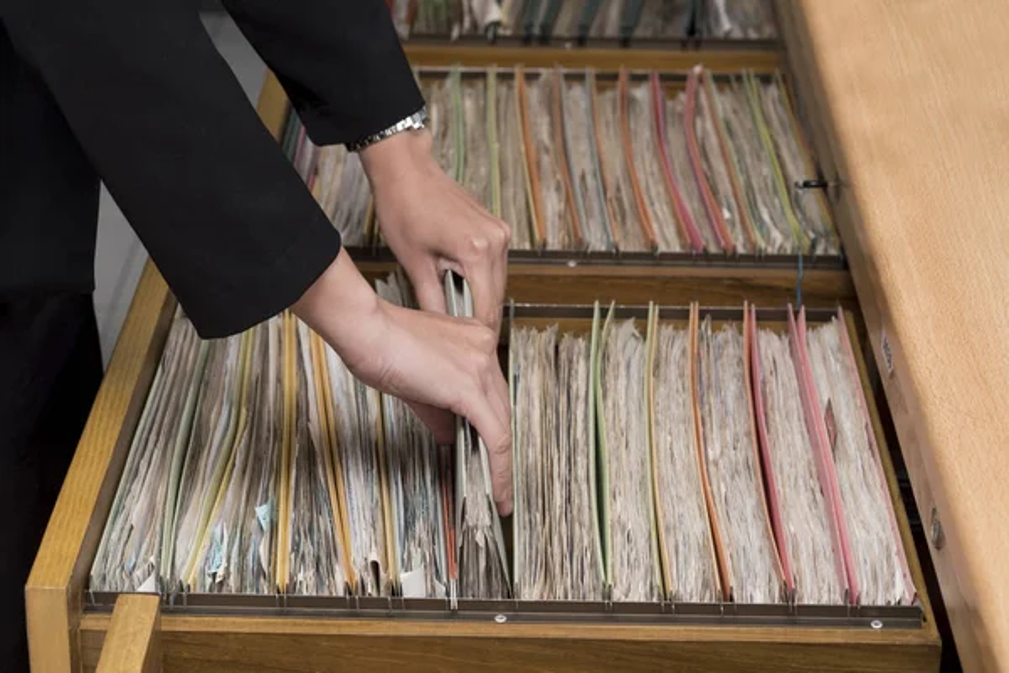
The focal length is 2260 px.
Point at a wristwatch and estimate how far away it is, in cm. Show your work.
Pixel: (392, 130)
Edges: (347, 150), (426, 115)
Size in pixels = sqrt((426 - 347)^2 + (150 - 115)^2) = 86 px
Real size: about 5.8 cm
Distance = focal length * real size / size in pixels = 2260 * 5.8 / 86 = 152.4 cm
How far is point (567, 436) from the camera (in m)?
1.432
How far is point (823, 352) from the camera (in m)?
1.504
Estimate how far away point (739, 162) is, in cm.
175.5
